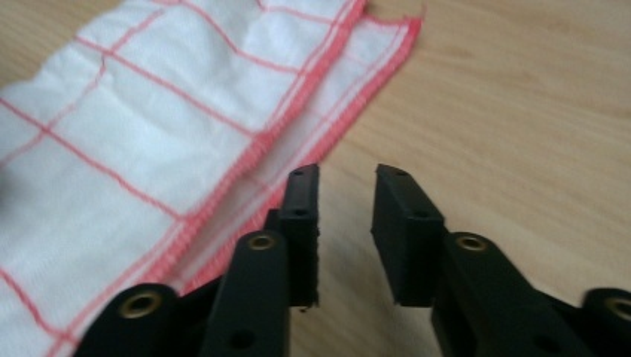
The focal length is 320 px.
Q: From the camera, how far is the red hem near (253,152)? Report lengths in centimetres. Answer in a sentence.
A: The red hem near (253,152) has a depth from the camera of 14.6 cm.
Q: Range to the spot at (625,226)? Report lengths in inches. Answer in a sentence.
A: The spot at (625,226) appears at a camera distance of 5.1 in.
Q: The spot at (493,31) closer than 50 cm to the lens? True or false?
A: True
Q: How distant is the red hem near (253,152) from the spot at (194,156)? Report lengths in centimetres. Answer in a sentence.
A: Measured point to point, the spot at (194,156) and the red hem near (253,152) are 2.7 cm apart.
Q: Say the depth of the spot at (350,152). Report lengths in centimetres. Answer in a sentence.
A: The distance from the camera to the spot at (350,152) is 14.9 cm.
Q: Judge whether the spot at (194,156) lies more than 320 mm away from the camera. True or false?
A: False
